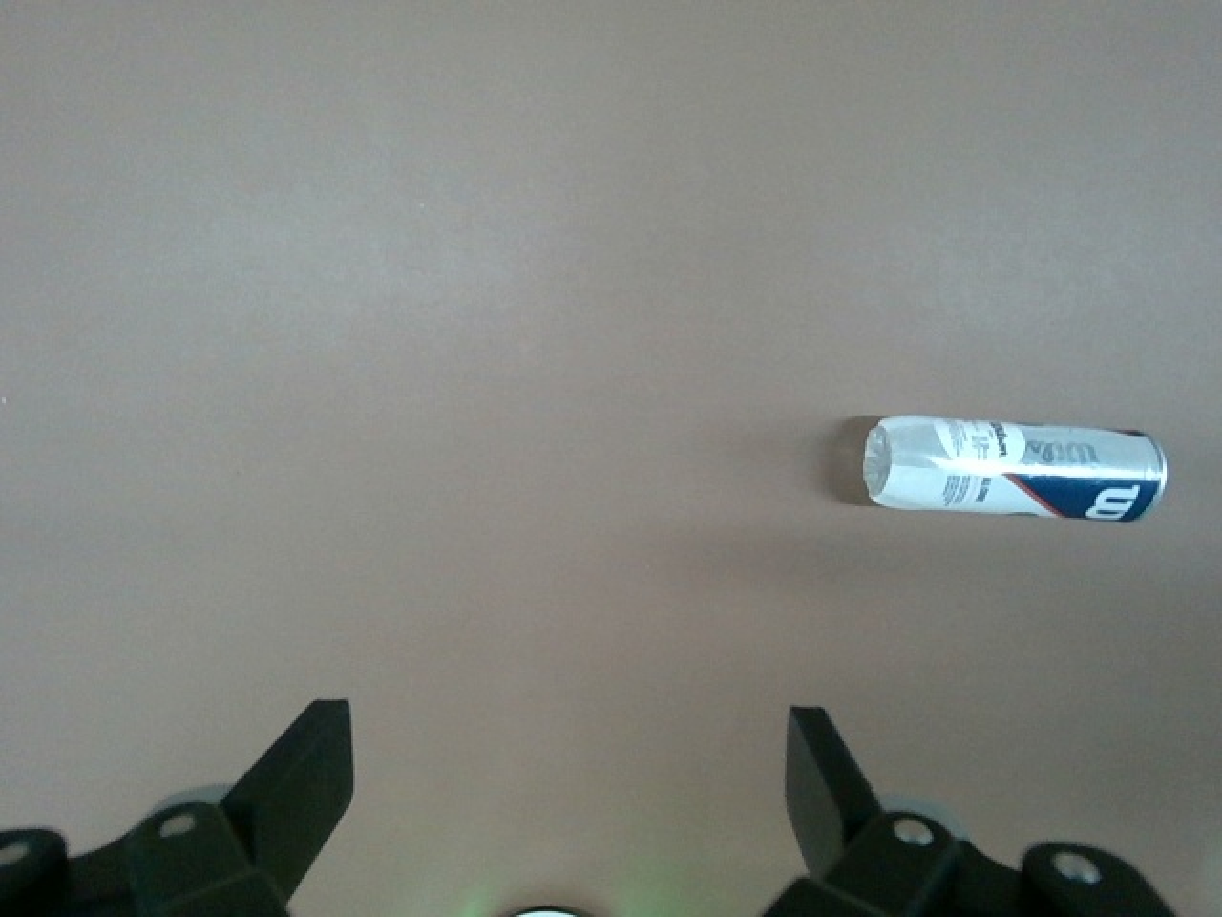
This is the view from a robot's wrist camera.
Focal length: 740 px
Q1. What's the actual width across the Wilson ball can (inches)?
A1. 2.8

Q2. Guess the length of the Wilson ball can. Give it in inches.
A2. 8.8

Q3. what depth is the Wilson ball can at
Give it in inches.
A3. 22.0

